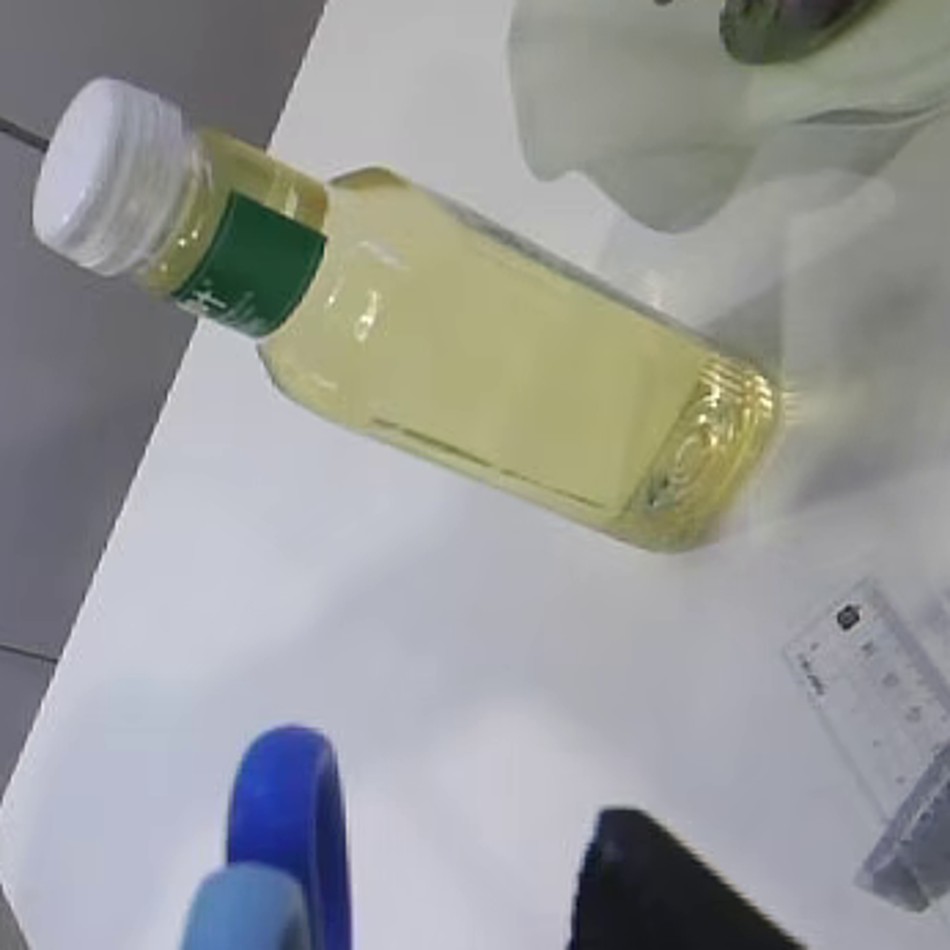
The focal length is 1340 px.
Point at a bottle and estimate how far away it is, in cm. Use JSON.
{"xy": [404, 317], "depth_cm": 32.8}
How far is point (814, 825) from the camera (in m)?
0.335
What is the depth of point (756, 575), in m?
0.372
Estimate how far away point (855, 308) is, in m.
0.369
